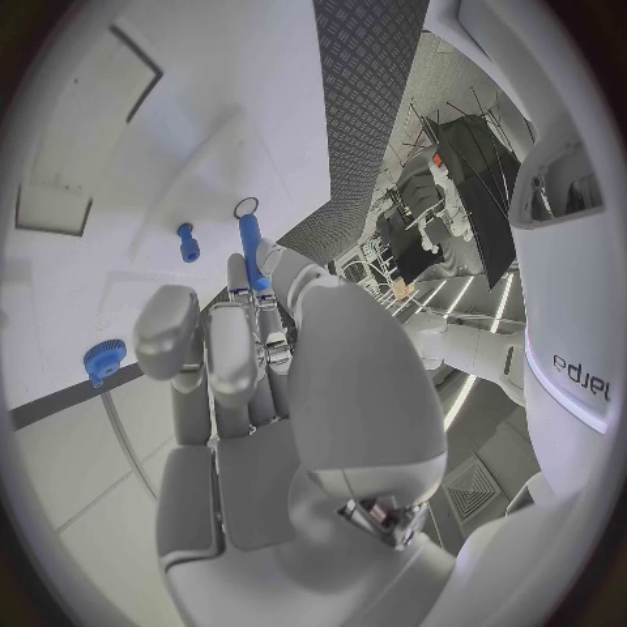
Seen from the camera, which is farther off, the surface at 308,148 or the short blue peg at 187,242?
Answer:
The surface at 308,148
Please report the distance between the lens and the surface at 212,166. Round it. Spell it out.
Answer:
Eight centimetres
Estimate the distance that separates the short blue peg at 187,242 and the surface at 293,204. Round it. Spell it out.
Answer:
Twelve centimetres
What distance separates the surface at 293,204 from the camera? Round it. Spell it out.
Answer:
Eighteen centimetres
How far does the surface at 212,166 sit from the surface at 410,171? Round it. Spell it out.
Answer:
One hundred sixty-six centimetres
